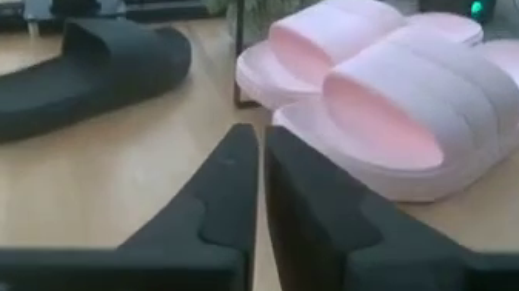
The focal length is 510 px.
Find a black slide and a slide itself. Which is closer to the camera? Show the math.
Black slide: pixel (122, 63), depth ≈ 44.9 cm
Slide itself: pixel (430, 107), depth ≈ 28.3 cm
Comparison: 28.3 < 44.9
Closer: slide itself
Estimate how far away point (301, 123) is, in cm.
29.9
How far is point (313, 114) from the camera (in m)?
0.312
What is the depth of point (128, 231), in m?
0.320
